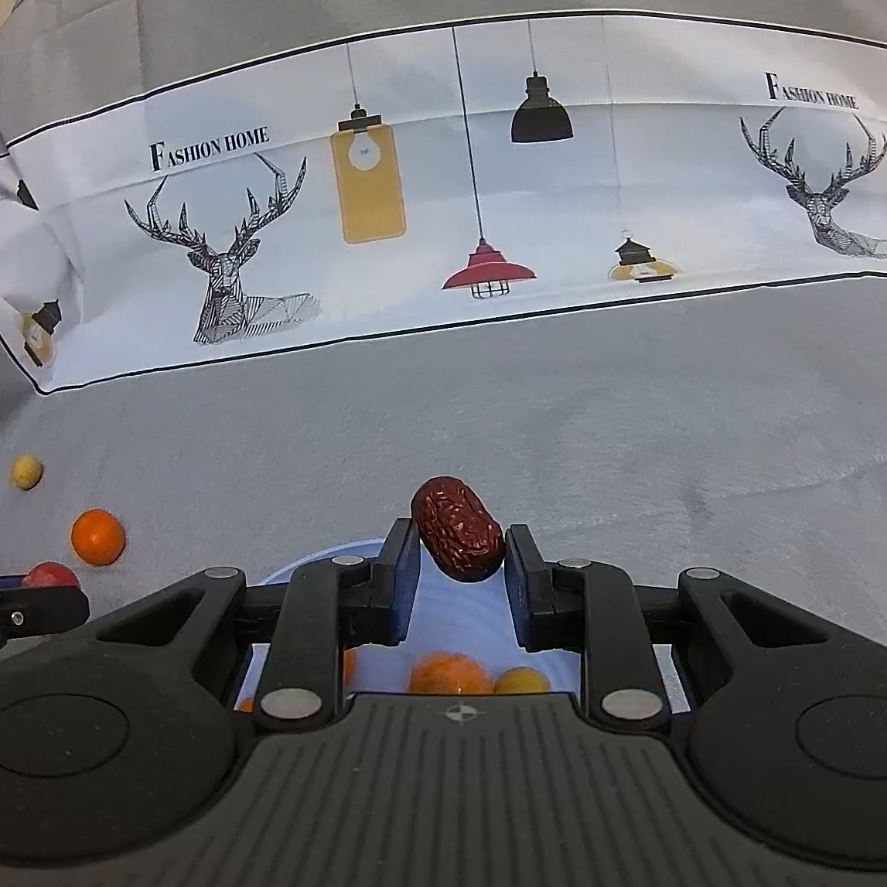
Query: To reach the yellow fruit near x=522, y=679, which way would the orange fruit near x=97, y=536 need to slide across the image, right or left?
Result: Right
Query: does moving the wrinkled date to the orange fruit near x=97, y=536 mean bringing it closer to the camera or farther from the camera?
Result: Farther
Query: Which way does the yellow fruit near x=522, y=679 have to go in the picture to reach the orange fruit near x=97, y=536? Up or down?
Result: Up
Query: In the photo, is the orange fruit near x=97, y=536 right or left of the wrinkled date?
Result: Left
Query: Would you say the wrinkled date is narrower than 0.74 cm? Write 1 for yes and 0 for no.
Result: 0
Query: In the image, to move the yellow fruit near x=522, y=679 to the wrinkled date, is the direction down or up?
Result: Up
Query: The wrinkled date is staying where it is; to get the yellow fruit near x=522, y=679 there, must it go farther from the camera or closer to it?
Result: Closer
